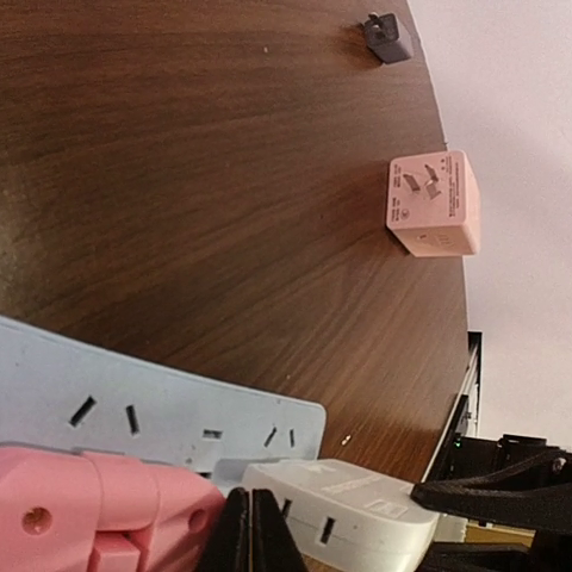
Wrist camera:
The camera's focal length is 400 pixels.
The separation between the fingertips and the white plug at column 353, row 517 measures 0.026 meters.
